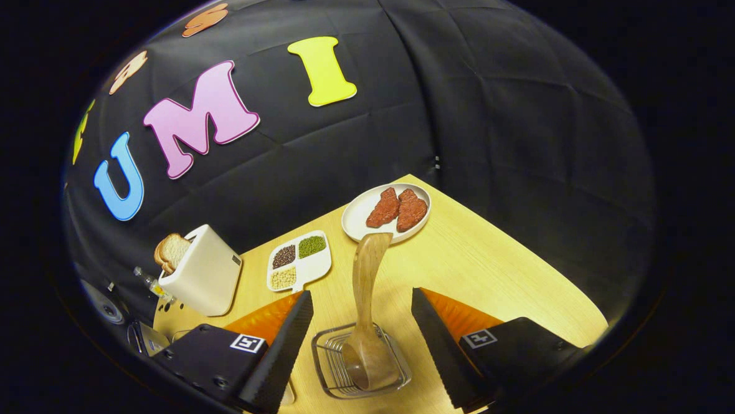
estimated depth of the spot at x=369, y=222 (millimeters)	444
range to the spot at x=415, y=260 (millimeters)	326
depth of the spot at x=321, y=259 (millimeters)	386
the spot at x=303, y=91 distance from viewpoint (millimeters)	489
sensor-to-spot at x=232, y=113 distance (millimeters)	416
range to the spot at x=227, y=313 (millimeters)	314
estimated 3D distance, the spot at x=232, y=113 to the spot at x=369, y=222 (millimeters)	522
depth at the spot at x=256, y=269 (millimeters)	433
